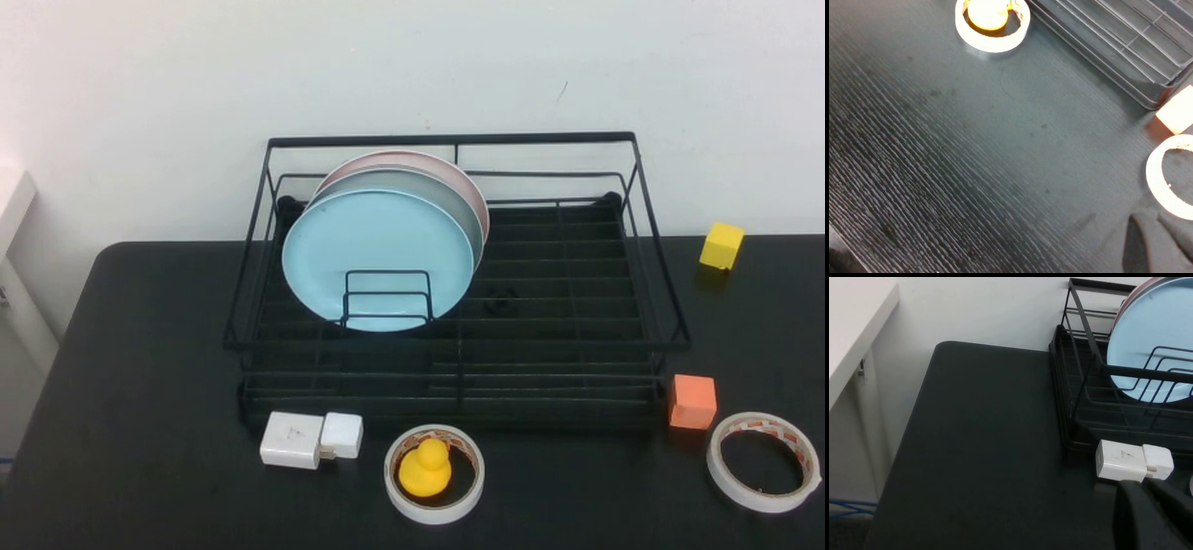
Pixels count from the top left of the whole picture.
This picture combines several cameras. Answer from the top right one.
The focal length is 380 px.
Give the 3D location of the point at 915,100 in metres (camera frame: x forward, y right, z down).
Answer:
(0.417, -0.106, -0.040)

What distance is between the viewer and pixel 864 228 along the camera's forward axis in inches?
13.90

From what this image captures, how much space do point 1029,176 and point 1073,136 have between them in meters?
0.074

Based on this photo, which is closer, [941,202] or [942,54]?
[941,202]

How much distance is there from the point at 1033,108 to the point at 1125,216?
0.155 metres

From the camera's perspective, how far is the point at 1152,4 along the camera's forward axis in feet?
1.707

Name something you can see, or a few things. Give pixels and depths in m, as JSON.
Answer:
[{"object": "tape roll", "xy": [1174, 188], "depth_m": 0.425}]

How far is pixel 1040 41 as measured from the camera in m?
0.480

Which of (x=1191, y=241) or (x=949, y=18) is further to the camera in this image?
(x=949, y=18)

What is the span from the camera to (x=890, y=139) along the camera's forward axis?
15.49 inches

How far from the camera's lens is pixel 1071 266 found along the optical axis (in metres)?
0.370

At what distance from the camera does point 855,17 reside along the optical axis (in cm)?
44.9

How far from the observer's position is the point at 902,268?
34.4 cm

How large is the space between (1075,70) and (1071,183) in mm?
148

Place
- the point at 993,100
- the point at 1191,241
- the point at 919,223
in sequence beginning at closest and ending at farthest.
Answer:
the point at 1191,241 → the point at 919,223 → the point at 993,100

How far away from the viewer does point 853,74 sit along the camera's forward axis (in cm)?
41.7

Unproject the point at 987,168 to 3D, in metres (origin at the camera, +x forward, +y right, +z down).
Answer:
(0.398, -0.025, 0.034)

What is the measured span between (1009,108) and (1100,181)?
0.130 m
